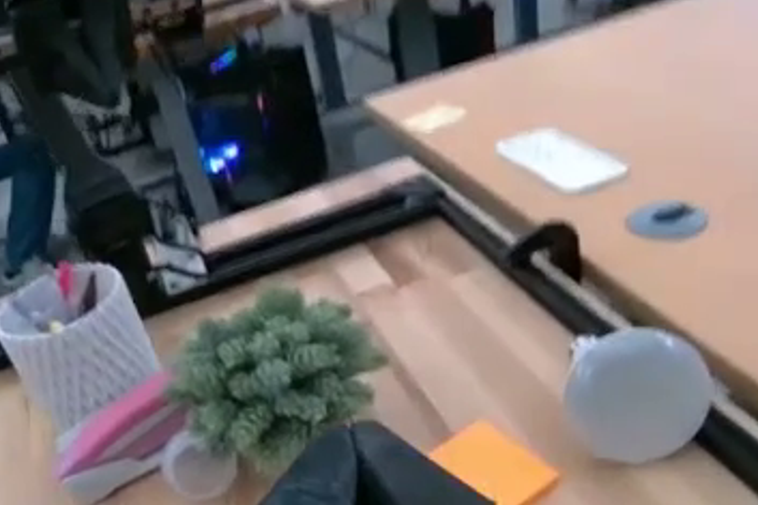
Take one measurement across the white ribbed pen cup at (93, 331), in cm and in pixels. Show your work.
Actual span ~ 11.1 cm
Edge pixels: (18, 372), (135, 309)
Span in pixels = sqrt((135 - 18)**2 + (372 - 309)**2) = 133 px
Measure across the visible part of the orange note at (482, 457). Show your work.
Actual span ~ 7.5 cm
Edge pixels: (453, 436), (537, 496)
Span in pixels = sqrt((537 - 453)**2 + (496 - 436)**2) = 103 px
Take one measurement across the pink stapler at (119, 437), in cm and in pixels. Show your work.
Actual span ~ 6.4 cm
Edge pixels: (101, 408), (143, 473)
Span in pixels = sqrt((143 - 101)**2 + (473 - 408)**2) = 77 px
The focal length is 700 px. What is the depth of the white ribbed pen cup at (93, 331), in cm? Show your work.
Distance from the camera = focal length * actual span / span in pixels = 700 * 11.1 / 133 = 58.4 cm
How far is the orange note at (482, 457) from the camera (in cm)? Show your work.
Distance from the camera = focal length * actual span / span in pixels = 700 * 7.5 / 103 = 51.0 cm
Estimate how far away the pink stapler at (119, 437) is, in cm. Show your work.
Distance from the camera = focal length * actual span / span in pixels = 700 * 6.4 / 77 = 58.2 cm
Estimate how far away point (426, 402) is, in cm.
56.9
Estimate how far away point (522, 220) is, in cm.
76.2
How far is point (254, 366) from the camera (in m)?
0.471
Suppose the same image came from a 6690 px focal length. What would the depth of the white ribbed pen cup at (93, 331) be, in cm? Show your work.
Distance from the camera = focal length * actual span / span in pixels = 6690 * 11.1 / 133 = 558.3 cm
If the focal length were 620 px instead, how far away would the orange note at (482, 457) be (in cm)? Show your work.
Distance from the camera = focal length * actual span / span in pixels = 620 * 7.5 / 103 = 45.1 cm
